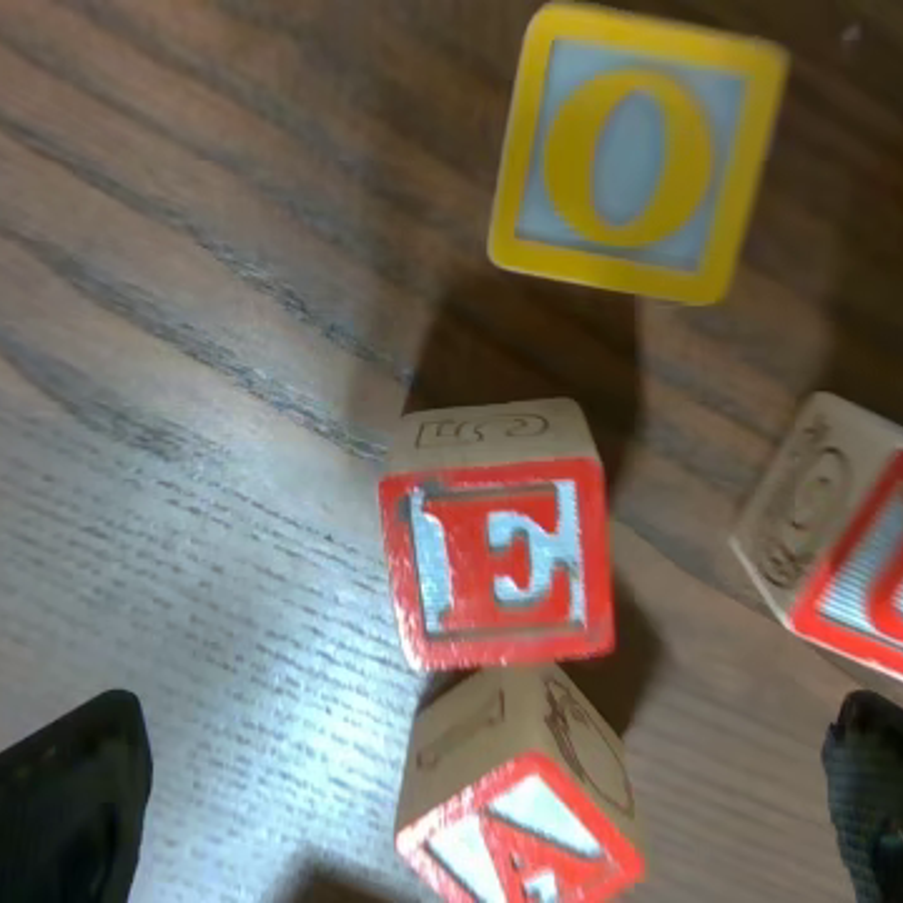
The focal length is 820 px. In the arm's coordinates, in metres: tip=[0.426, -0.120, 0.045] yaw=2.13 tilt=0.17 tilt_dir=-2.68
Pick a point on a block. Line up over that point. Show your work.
Block: pixel (643, 91)
Spot straight below the gripper: (471, 648)
Offset right in the image ≈ 0.020 m
Offset up in the image ≈ 0.073 m
Image right, in the arm's axes = (cos(yaw), sin(yaw)) = (cos(2.13), sin(2.13)) = (-0.531, 0.848)
Image up, in the arm's axes = (-sin(yaw), cos(yaw)) = (-0.848, -0.531)
Move = offset right · image right + offset up · image up = 0.020 · (-0.531, 0.848) + 0.073 · (-0.848, -0.531) = (-0.073, -0.022) m
New position = tip + move = (0.426, -0.120) + (-0.073, -0.022) = (0.353, -0.142) m
Distance to move = √((-0.073)² + (-0.022)²) = 0.076 m
Already lined up (within 0.02 m)? 0.076 ≥ 0.02, so no
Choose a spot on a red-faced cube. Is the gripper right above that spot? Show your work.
Red-faced cube: pixel (492, 500)
Spot straight below the gripper: (471, 648)
Offset right in the image ≈ 0.002 m
Offset up in the image ≈ 0.022 m
Image right, in the arm's axes = (cos(yaw), sin(yaw)) = (cos(2.13), sin(2.13)) = (-0.531, 0.848)
Image up, in the arm's axes = (-sin(yaw), cos(yaw)) = (-0.848, -0.531)
Move = offset right · image right + offset up · image up = 0.002 · (-0.531, 0.848) + 0.022 · (-0.848, -0.531) = (-0.020, -0.010) m
New position = tip + move = (0.426, -0.120) + (-0.020, -0.010) = (0.406, -0.130) m
Distance to move = √((-0.020)² + (-0.010)²) = 0.022 m
Lined up (within 0.02 m)? 0.022 ≥ 0.02, so no
